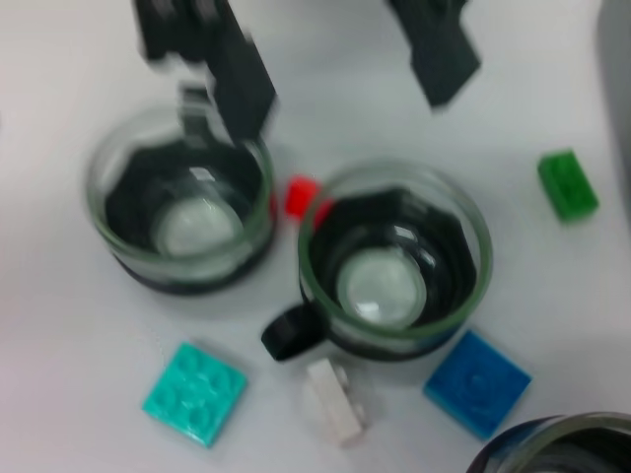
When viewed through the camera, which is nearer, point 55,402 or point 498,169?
point 55,402

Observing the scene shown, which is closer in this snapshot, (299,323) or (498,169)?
(299,323)

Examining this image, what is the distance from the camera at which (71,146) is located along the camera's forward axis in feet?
0.981

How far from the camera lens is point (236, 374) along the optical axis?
0.809 feet

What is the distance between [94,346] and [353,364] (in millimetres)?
111

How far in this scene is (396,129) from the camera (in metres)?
0.306

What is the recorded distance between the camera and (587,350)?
259 mm

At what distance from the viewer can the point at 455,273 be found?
256 mm

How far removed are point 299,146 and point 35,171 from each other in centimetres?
12.9

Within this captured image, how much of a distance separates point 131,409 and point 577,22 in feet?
1.002

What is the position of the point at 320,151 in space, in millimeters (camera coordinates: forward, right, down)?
(300, 0, -45)

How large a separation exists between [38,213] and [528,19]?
0.278 m

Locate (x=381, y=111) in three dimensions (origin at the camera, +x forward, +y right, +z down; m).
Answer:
(0.310, 0.031, -0.066)

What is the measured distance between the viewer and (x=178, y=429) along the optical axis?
23.6cm

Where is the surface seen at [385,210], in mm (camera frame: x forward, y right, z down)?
(265, 28, -13)

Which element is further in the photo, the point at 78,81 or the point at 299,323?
the point at 78,81

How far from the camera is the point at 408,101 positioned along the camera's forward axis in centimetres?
31.3

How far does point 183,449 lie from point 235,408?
0.082ft

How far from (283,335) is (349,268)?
5.4 centimetres

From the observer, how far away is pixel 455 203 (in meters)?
0.252

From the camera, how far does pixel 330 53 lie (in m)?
0.326
